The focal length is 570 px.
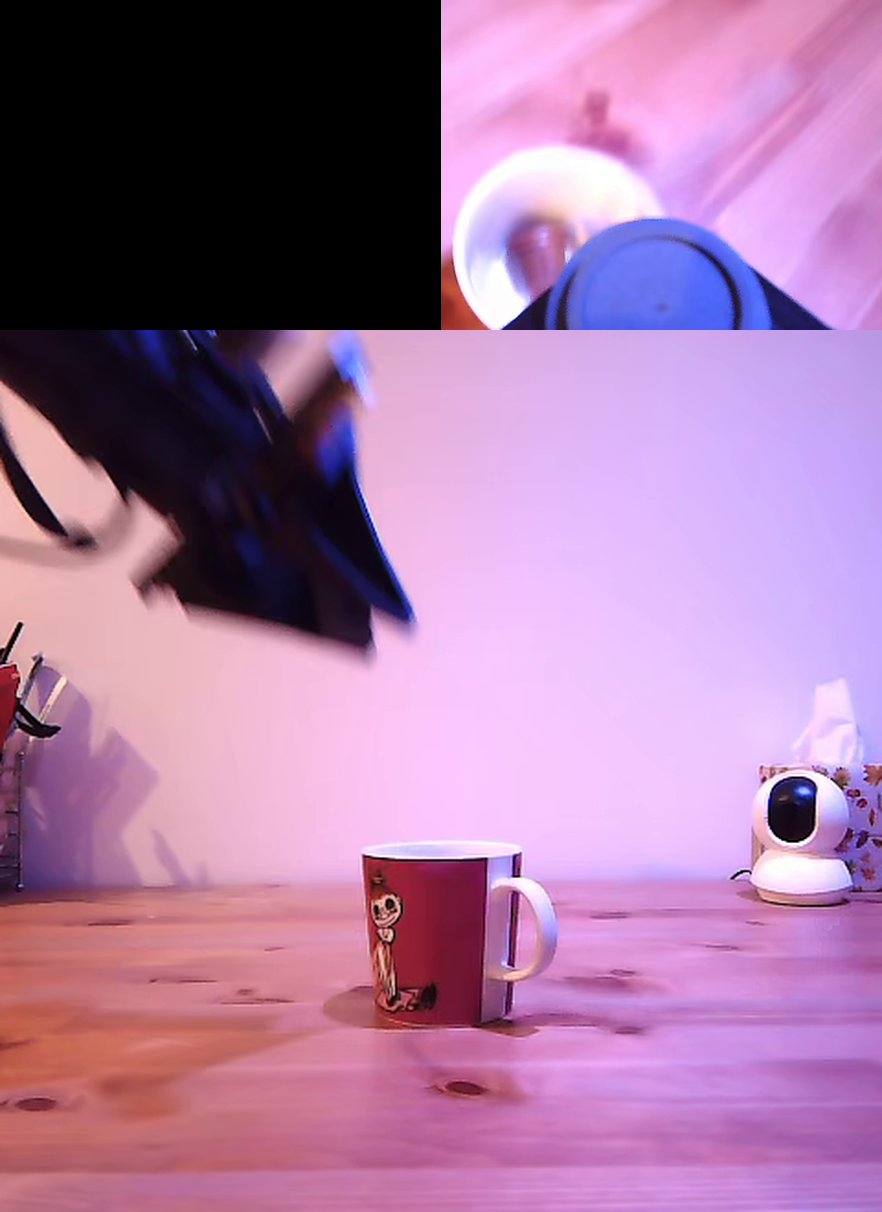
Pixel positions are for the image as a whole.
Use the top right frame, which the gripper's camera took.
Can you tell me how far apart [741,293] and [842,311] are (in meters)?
0.269

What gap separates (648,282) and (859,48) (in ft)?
1.346

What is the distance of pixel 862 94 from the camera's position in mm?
432

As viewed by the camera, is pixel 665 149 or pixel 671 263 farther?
pixel 665 149

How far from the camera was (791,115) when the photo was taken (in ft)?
1.327

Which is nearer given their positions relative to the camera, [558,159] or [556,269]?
[558,159]

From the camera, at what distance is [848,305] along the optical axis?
1.123 ft

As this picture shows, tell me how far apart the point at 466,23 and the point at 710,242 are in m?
0.322

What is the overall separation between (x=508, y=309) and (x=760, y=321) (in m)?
0.217

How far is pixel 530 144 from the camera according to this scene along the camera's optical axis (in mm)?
339

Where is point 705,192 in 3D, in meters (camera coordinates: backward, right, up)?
(-0.355, 0.027, -0.017)

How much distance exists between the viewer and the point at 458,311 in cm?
28.3

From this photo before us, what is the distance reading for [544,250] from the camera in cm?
28.4

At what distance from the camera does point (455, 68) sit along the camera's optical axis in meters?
0.352

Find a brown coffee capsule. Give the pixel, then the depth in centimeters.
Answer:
[535,249], 28.4 centimeters

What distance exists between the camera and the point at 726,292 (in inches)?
3.72

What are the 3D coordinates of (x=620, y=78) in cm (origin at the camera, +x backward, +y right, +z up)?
(-38.2, -2.7, 5.9)

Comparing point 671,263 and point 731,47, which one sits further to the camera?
point 731,47
